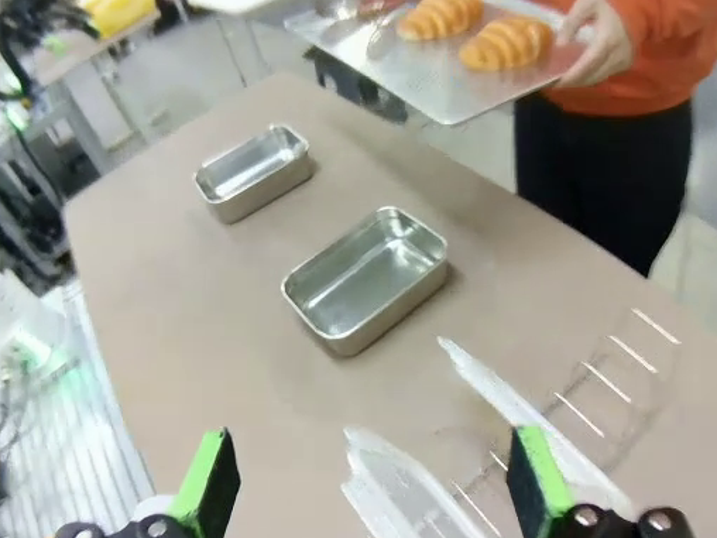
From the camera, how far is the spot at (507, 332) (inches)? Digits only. 21
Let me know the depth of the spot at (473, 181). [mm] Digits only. 688
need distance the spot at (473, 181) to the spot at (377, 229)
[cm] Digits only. 15
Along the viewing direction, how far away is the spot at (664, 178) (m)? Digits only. 0.72
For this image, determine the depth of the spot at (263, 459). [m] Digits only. 0.52
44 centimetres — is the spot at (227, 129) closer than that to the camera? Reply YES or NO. NO
